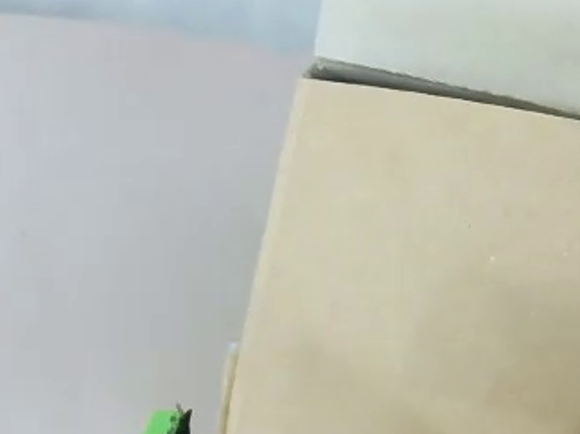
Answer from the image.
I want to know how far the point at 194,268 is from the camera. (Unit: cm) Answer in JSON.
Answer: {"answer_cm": 35.2}
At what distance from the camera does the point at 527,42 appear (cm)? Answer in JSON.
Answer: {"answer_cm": 15.9}
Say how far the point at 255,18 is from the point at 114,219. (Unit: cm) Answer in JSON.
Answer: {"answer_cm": 101.2}
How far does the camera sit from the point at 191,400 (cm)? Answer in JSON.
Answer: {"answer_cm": 35.8}
